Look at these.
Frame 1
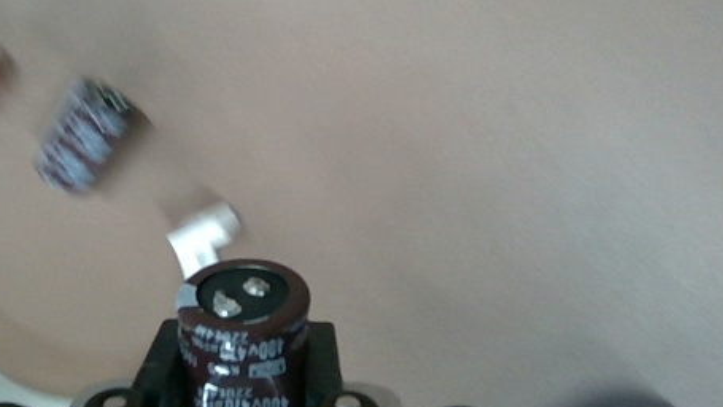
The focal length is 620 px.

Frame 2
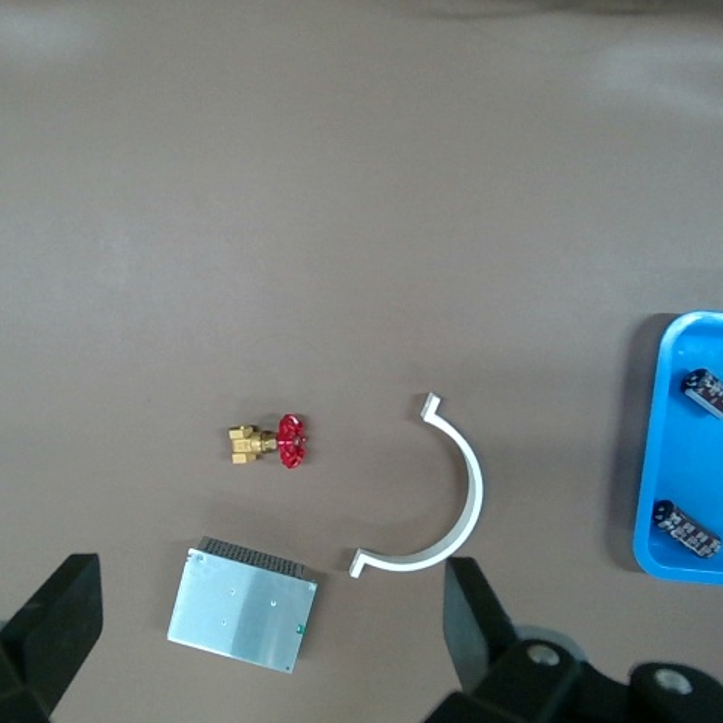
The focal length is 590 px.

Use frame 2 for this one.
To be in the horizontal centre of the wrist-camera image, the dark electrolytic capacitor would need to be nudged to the left.
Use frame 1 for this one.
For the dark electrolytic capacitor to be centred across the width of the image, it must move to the right.
